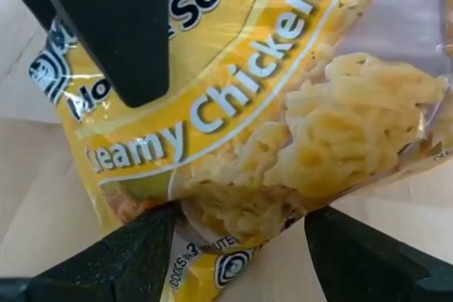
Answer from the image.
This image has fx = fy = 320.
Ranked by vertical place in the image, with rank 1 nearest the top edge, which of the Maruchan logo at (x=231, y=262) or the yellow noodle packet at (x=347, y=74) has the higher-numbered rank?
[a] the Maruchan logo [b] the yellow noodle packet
[a]
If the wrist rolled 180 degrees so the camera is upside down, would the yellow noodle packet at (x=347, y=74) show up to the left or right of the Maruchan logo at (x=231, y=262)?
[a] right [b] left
[b]
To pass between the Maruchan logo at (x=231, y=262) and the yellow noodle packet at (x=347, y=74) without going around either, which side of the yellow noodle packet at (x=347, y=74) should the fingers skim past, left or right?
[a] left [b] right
[a]
